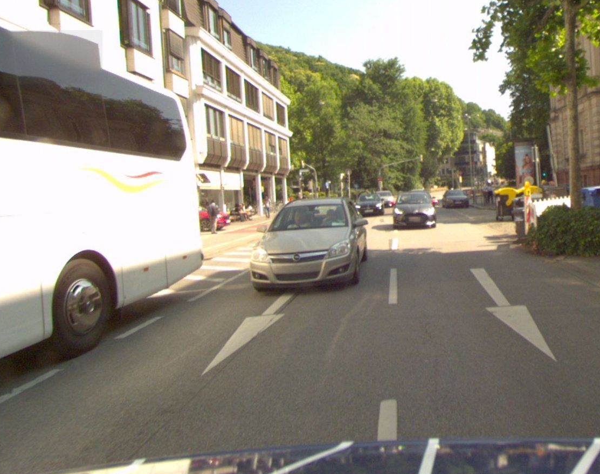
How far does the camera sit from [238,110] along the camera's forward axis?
3525 cm

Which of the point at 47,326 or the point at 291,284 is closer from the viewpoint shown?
the point at 47,326

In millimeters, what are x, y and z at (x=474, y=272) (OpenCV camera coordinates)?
(3384, 720, 9032)

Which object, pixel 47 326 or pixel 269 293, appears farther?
pixel 269 293

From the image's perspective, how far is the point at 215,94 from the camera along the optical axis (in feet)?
101

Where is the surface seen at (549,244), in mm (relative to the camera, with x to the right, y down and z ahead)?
(5399, 218, 9745)

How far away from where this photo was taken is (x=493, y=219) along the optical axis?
2216 centimetres

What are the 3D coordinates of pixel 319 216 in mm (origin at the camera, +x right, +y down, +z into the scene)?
(442, -366, 9010)

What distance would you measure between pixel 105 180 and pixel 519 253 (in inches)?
346

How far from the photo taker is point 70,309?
6300 millimetres

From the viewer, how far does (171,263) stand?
8157 millimetres

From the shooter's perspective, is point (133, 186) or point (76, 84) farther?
point (133, 186)

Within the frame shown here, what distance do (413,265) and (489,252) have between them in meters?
2.44

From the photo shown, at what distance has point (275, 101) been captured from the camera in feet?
153

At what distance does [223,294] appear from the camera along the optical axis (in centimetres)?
973

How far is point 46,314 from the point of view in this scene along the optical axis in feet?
18.7

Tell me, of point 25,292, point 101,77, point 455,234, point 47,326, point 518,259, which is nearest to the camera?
point 25,292

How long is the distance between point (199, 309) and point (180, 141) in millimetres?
2736

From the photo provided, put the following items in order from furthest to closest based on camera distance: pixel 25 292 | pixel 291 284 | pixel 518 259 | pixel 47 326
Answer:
pixel 518 259, pixel 291 284, pixel 47 326, pixel 25 292

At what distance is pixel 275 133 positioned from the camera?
46115mm

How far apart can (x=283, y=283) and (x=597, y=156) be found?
27.0 m

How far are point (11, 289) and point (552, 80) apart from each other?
10.5 metres

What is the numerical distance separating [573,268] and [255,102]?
116 ft
